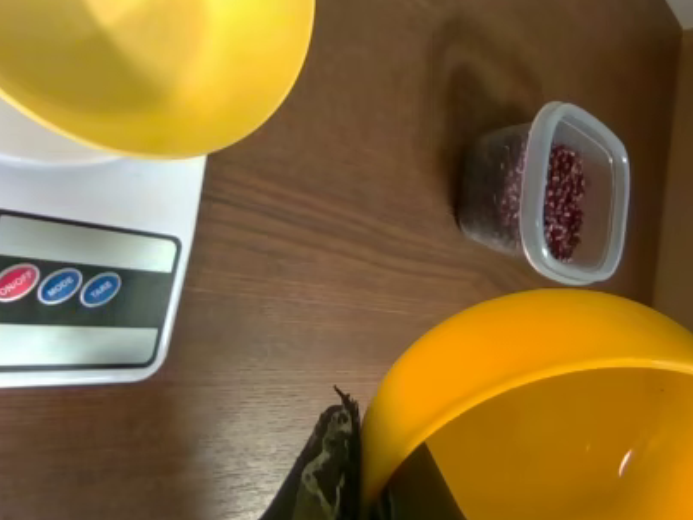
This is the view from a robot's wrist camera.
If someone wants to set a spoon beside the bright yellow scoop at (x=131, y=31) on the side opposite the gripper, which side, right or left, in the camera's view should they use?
Left.
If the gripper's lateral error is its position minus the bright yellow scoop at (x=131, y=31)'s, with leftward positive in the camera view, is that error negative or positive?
Negative.
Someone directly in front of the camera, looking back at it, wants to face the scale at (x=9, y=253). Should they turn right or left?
Right.
